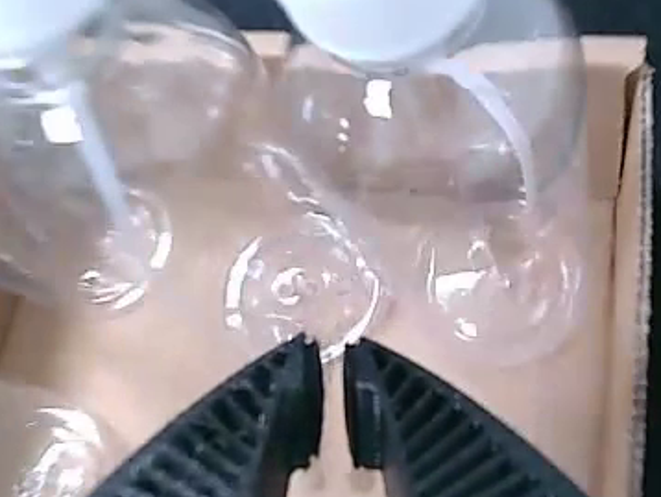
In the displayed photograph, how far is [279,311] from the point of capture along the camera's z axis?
209 mm

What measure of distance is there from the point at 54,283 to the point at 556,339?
0.133 m

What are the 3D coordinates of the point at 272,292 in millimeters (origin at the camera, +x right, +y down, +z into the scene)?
(-14, 11, 211)

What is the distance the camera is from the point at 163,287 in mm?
222

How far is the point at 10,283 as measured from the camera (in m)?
0.233

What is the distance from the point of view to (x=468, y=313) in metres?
0.194

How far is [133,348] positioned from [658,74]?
0.147 meters

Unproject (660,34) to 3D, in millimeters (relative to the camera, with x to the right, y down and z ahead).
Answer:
(81, -53, 203)

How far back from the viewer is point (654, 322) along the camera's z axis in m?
0.179

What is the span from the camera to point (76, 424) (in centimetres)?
21.5

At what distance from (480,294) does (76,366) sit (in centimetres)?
10.6

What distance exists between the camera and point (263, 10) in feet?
0.833

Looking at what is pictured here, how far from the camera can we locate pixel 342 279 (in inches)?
8.12

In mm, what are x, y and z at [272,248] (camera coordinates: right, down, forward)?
(-15, 0, 216)

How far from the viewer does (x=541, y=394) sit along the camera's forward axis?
0.185 m

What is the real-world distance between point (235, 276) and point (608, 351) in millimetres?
94

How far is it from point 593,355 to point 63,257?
14.1 centimetres
